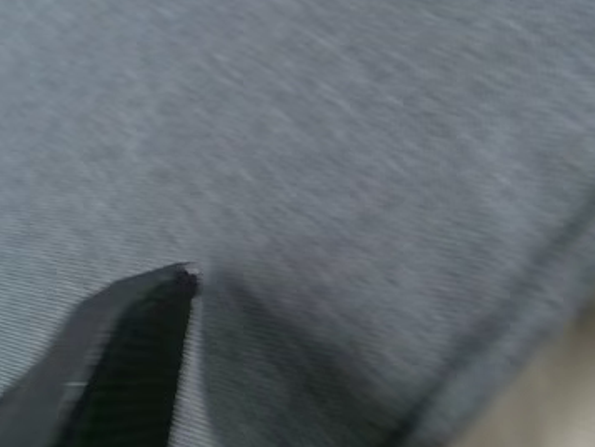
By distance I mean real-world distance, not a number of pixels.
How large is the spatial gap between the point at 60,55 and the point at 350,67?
0.246 ft

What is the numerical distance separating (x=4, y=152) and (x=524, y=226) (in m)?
0.114

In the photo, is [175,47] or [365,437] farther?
[175,47]

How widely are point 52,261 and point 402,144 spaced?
0.072 meters

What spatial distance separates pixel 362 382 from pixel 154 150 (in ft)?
0.198

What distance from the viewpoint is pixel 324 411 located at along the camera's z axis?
92mm

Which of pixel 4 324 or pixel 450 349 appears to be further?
pixel 4 324

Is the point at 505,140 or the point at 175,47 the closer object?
the point at 505,140

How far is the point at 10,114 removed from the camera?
0.493 ft

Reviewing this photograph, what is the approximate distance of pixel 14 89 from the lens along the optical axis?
0.502 ft

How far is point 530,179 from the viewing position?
88mm

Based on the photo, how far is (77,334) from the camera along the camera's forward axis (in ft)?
0.249

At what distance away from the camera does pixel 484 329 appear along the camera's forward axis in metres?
0.087

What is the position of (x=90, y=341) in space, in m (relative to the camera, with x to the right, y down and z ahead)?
(-0.023, 0.013, 0.074)

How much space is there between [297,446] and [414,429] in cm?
1.7

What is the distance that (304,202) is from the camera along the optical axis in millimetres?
103

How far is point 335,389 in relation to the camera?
9.2 centimetres

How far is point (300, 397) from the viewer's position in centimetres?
9.4

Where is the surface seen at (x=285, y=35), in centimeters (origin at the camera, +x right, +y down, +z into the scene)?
(-0.2, -3.3, 11.6)

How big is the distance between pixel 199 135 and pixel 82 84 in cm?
3.8

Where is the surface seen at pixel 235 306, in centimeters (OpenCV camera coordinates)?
(-1.0, 1.3, 10.3)
